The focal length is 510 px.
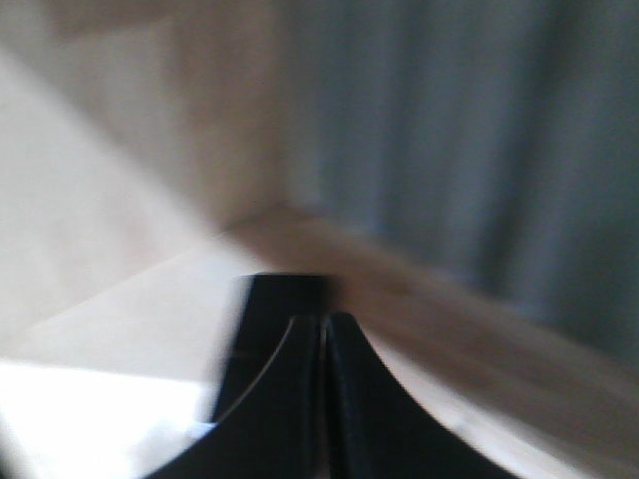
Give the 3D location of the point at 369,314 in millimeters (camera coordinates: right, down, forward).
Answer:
(40, 59, 402)

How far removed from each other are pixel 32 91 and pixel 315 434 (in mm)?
330

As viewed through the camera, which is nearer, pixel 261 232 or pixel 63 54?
pixel 63 54

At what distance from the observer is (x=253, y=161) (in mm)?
490

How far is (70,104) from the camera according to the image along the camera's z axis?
13.43 inches

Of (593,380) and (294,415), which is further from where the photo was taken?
(593,380)

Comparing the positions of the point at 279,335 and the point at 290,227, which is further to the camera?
the point at 290,227

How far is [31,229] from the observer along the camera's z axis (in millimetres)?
357

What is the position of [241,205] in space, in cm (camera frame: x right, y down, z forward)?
(-7.6, -3.3, 50.1)

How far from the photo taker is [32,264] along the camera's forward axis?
36.9cm

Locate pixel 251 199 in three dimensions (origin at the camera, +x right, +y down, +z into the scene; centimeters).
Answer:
(-6.7, -4.0, 51.0)

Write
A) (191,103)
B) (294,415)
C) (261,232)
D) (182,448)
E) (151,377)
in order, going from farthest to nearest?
1. (261,232)
2. (191,103)
3. (151,377)
4. (182,448)
5. (294,415)

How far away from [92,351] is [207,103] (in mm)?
211

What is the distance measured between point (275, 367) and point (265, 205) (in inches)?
17.47

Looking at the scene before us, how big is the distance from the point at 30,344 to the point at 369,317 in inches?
9.85

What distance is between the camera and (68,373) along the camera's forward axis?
35.4 centimetres

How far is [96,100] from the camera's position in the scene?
354 millimetres

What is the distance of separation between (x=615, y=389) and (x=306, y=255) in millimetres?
259

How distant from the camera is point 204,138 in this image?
1.427 feet

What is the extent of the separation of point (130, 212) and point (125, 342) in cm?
10.2

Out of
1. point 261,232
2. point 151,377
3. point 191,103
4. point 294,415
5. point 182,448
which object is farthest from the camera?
point 261,232

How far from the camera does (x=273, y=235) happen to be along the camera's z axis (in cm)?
50.2

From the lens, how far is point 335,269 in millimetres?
456
